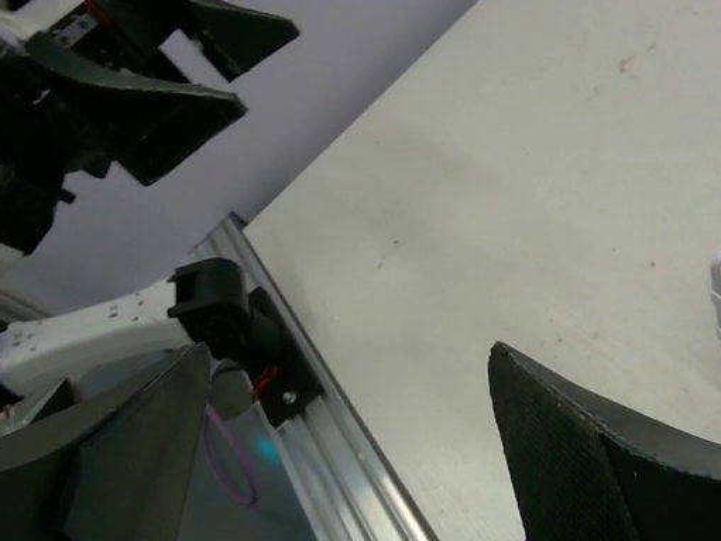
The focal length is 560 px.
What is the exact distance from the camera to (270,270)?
75.4 centimetres

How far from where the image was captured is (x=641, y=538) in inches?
2.70

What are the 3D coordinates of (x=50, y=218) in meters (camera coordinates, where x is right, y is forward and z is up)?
(-0.245, 0.431, 0.041)

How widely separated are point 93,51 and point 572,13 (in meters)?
0.575

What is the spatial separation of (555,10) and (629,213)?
338mm

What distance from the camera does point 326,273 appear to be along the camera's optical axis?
687mm

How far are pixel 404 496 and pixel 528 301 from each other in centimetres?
20.8

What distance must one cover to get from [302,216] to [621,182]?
412 millimetres

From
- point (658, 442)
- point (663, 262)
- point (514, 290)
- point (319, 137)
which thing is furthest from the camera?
point (319, 137)

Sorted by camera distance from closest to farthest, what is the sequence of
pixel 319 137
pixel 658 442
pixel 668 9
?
pixel 658 442
pixel 668 9
pixel 319 137

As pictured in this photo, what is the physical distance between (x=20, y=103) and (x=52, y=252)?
1.525 ft

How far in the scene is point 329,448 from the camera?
1.809 ft

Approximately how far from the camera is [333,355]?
61.4 cm

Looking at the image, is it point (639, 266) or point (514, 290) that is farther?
point (514, 290)

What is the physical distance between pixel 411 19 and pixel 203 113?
630 mm

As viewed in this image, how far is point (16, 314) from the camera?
770 millimetres

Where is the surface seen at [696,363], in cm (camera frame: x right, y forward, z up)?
(25.0, 41.3, -6.9)

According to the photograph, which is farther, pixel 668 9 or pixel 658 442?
pixel 668 9

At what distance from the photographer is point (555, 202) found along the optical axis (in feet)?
1.815

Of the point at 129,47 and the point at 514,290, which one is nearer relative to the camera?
the point at 129,47

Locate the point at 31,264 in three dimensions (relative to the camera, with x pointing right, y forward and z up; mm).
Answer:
(-464, 769, 8)

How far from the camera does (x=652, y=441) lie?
7.7cm

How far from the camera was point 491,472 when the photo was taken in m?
0.456
